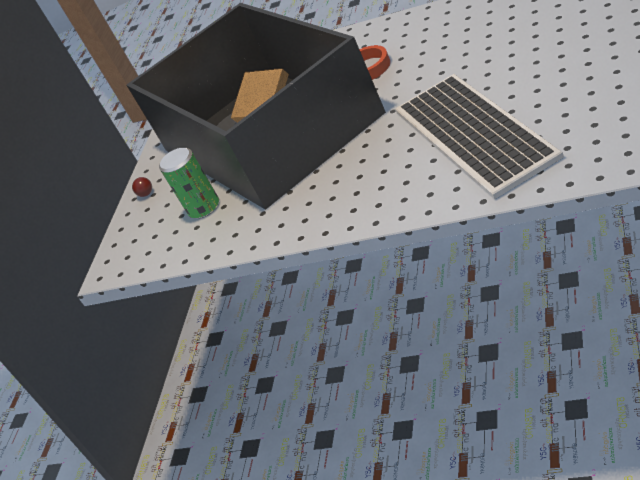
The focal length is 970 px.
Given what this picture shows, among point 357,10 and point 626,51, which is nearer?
point 626,51

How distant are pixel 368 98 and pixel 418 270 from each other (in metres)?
0.699

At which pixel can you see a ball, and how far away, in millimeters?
[142,186], 1906 millimeters

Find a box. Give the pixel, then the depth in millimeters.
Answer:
(257,90), 1905 millimeters

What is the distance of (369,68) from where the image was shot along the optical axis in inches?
75.51

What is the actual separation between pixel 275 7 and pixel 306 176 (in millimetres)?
2212

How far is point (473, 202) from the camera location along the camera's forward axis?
1.535 m

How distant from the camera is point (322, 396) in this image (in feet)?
7.206

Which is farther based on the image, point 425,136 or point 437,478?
point 437,478

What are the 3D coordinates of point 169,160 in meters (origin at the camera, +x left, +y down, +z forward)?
(0.271, -0.143, 1.749)

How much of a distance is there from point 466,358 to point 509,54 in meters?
0.677

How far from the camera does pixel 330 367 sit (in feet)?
7.395

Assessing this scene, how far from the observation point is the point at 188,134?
71.44 inches

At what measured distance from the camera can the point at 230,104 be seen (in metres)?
2.074

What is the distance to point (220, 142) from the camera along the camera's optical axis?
1.683 meters

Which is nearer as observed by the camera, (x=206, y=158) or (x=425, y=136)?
(x=425, y=136)

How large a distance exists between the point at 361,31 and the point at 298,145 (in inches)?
18.77

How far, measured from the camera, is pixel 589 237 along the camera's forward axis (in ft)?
7.357

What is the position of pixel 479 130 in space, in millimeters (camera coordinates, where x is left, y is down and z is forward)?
(-269, -184, 1640)
